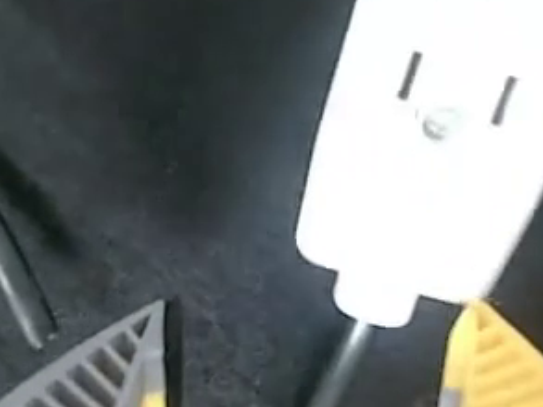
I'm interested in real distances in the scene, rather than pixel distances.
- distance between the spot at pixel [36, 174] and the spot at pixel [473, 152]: 3 inches
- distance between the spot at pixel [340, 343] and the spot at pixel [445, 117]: 2 inches
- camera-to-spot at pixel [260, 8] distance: 5 inches
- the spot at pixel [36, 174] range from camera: 5 inches
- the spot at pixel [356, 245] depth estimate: 5 inches
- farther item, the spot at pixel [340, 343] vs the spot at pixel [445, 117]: The spot at pixel [340, 343]
